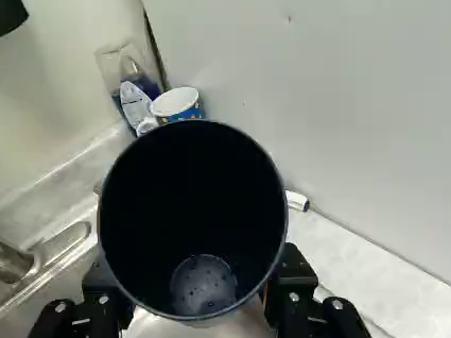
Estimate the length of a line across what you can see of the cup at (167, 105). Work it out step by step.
Physical size ≈ 8.9 cm
Endpoints: (150, 108), (200, 101)
Size in pixels = √((200 - 150)² + (108 - 101)²) = 50 px
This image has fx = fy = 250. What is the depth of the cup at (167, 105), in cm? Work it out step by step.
Distance from the camera = focal length × physical size / size in pixels = 250 × 8.9 / 50 = 44.5 cm
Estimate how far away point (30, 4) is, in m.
0.371
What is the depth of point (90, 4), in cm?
42.0
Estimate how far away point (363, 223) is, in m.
0.330
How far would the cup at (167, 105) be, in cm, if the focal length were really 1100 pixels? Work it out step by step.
Distance from the camera = focal length × physical size / size in pixels = 1100 × 8.9 / 50 = 195.8 cm
